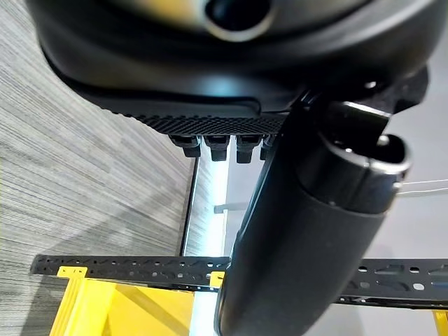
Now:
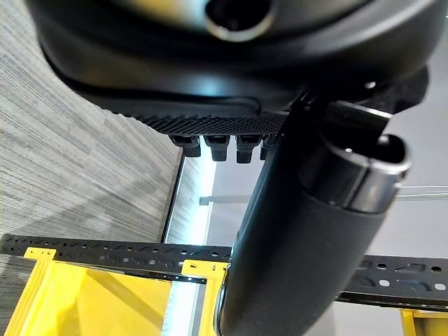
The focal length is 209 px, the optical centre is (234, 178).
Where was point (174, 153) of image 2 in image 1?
[187, 164]
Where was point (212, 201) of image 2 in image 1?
[226, 208]
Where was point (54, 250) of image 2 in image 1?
[86, 268]
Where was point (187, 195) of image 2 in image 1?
[202, 204]
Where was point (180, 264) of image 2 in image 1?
[208, 276]
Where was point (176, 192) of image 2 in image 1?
[191, 202]
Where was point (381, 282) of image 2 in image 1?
[411, 284]
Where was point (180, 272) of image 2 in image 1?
[208, 284]
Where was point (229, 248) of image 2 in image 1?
hidden
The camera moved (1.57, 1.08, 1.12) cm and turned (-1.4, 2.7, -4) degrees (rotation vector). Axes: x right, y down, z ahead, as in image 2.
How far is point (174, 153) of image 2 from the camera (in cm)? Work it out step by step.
Match in image 1: (187, 164)
Lens distortion: small
Corrected for the turn = (187, 164) rotated by (1.4, -2.7, 4) degrees = (178, 155)
Parallax in x = 178 - 174 = 4 px, too small to triangulate
Estimated depth ≈ 108.8 cm
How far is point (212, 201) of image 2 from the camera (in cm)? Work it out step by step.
Match in image 1: (226, 208)
Lens distortion: small
Corrected for the turn = (226, 208) rotated by (1.4, -2.7, 4) degrees = (214, 202)
Parallax in x = 214 - 212 = 2 px, too small to triangulate
Estimated depth ≈ 128.5 cm
